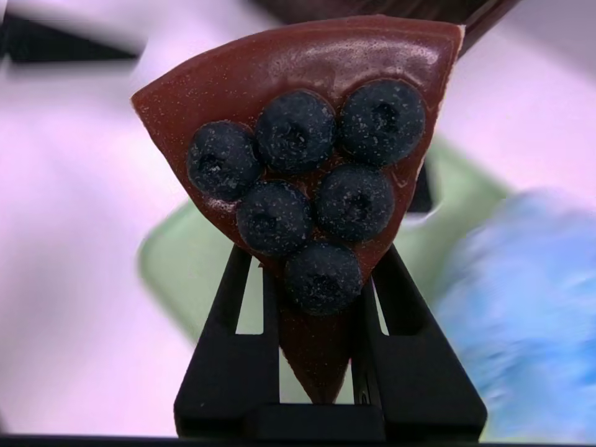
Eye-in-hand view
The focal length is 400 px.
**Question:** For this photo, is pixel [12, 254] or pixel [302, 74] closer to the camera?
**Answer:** pixel [302, 74]

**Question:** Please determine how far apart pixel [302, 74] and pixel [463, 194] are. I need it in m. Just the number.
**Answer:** 0.30

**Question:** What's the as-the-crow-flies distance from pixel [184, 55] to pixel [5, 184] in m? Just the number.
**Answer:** 0.22

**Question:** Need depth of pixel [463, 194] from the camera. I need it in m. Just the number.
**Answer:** 0.35

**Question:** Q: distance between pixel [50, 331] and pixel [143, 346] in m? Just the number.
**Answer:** 0.08

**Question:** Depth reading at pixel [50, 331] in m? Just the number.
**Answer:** 0.30

